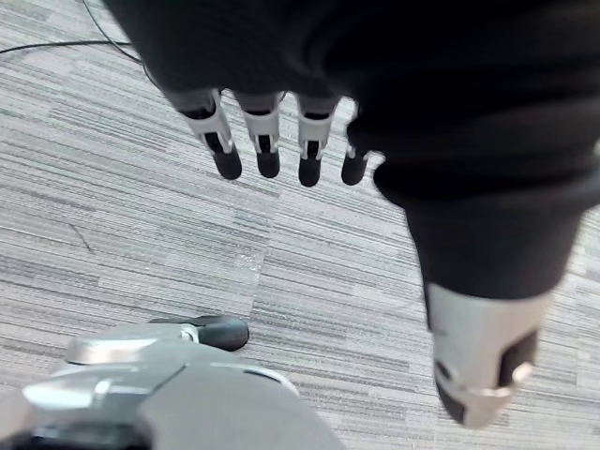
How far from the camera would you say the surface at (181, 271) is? 54.9 cm
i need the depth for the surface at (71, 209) 52.4 cm
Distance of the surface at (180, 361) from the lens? 23.1 cm
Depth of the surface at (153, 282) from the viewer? 53.5 cm
